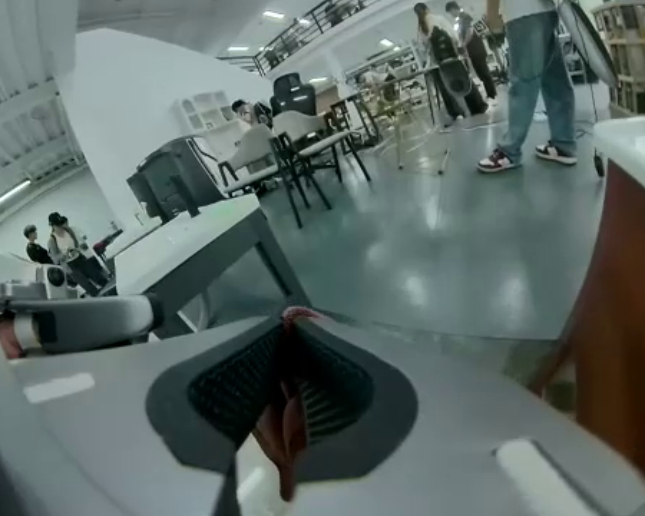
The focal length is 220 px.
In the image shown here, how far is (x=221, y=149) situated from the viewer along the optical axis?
291.2cm

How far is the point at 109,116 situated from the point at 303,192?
101.04 inches

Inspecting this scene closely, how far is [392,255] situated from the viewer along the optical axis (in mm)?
903

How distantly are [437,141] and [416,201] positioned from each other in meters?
1.206

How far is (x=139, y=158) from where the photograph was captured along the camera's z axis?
188.2 centimetres

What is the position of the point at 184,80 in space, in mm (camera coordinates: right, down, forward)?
(-2156, -2722, 2254)

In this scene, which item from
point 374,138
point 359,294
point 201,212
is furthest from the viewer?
point 374,138

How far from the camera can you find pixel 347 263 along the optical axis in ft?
3.220

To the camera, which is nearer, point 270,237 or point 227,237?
point 227,237

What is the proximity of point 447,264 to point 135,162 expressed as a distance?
10.078 ft

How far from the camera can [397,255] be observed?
0.892 m

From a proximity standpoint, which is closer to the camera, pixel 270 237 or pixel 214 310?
pixel 270 237

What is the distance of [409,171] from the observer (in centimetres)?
152.7

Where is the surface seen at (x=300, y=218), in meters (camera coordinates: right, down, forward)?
(-0.148, -0.265, 1.446)

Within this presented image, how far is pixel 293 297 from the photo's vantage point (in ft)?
2.274

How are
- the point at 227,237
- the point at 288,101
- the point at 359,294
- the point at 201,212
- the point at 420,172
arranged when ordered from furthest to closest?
the point at 288,101, the point at 420,172, the point at 359,294, the point at 201,212, the point at 227,237

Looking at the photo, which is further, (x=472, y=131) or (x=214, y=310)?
(x=472, y=131)

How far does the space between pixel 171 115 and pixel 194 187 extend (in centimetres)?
172.4

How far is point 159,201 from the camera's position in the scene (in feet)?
5.742

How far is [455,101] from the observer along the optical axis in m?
2.045

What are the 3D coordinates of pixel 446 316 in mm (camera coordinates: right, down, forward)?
(354, 175, 601)

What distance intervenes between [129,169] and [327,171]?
7.880 ft

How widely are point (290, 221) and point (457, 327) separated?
1.316 m
